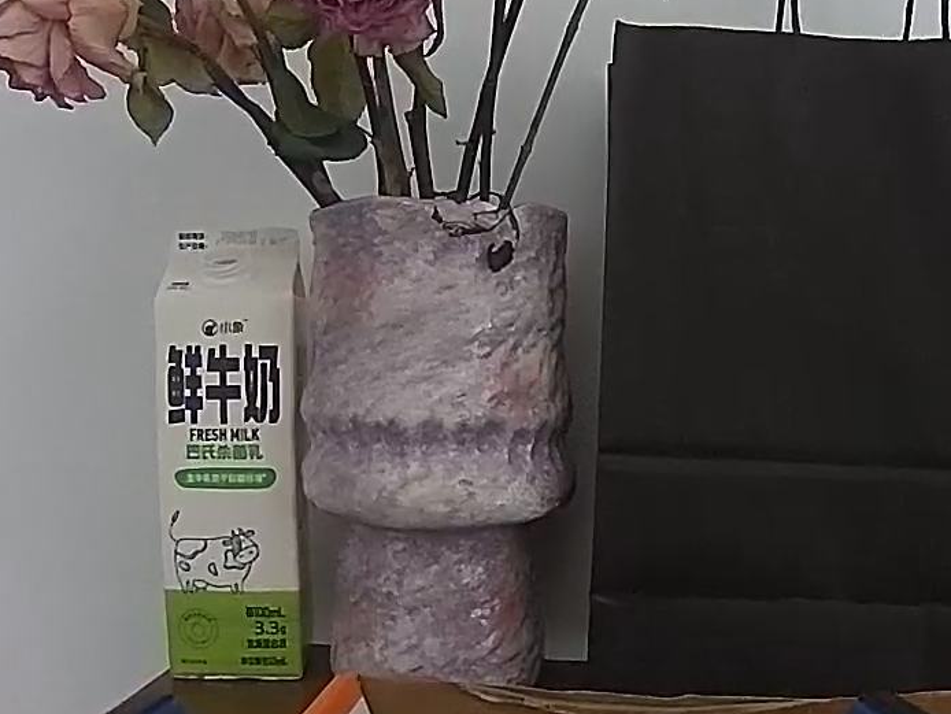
Q: Which side of the frame, right or left, holds the milk carton at 224,313?
A: left
Q: Would the milk carton at 224,313 appear on the left or right if this photo were shown mirrored?
A: right
